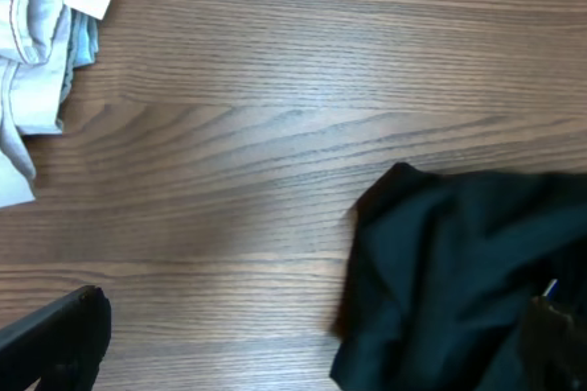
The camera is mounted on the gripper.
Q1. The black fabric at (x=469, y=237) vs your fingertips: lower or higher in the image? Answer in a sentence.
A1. In the image, the black fabric at (x=469, y=237) appears higher than the fingertips.

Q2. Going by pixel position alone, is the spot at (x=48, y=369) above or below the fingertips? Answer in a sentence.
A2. The spot at (x=48, y=369) appears below the fingertips in the 2D image.

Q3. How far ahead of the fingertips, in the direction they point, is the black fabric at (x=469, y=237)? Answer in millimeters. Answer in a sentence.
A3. Looking down the gripper's axis, the fingertips are behind the black fabric at (x=469, y=237) by 200 mm.

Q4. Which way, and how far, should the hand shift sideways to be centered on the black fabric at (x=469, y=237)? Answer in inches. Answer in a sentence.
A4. The left-right offset of the black fabric at (x=469, y=237) with respect to the end effector is 4.6 in to the right.

